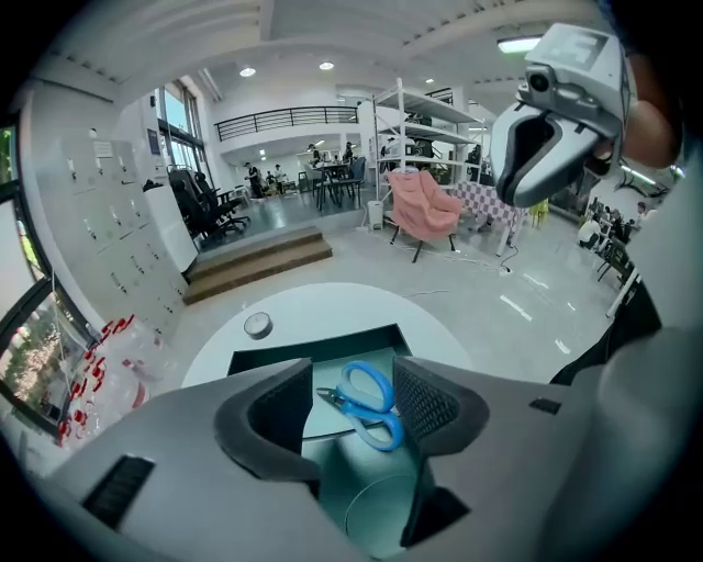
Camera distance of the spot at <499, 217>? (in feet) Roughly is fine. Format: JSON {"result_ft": 5}
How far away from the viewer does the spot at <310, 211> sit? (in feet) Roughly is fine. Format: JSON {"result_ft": 10}
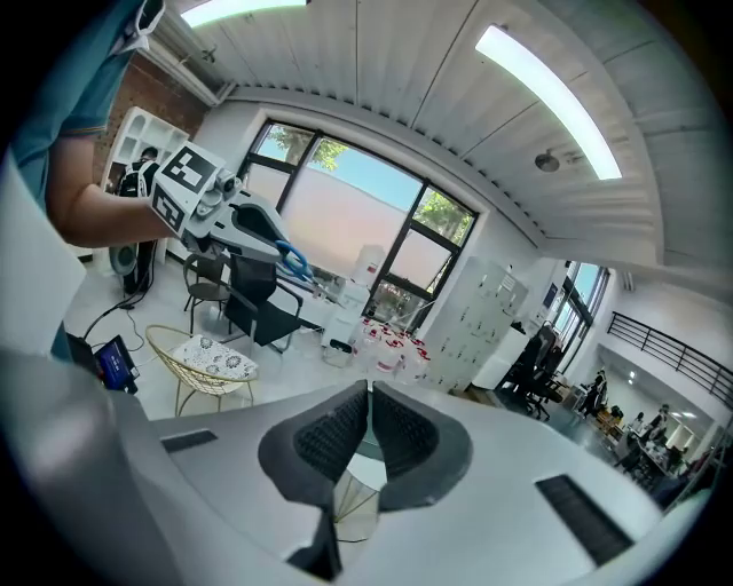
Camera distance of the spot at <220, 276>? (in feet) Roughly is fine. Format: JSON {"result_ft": 5}
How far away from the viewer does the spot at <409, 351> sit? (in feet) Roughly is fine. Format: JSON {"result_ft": 7}
